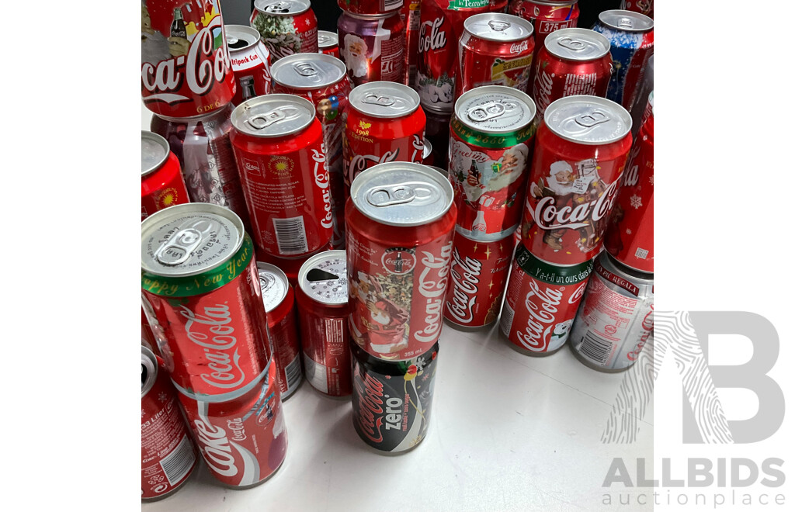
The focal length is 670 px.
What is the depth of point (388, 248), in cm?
37.2
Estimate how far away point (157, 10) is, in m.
0.395
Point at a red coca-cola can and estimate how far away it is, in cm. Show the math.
Position in the image: (399, 257)
Opposite edges: (393, 359), (404, 162)
Span in pixels = sqrt((404 - 393)^2 + (359 - 162)^2) = 197 px
Physical span ≈ 11.5 cm
Depth = focal length * physical span / span in pixels = 670 * 11.5 / 197 = 39.1 cm
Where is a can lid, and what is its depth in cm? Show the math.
Position in the image: (401, 194)
Opposite edges: (351, 191), (453, 197)
Span in pixels = sqrt((453 - 351)^2 + (197 - 191)^2) = 102 px
Physical span ≈ 6.1 cm
Depth = focal length * physical span / span in pixels = 670 * 6.1 / 102 = 40.1 cm
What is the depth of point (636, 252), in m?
0.491
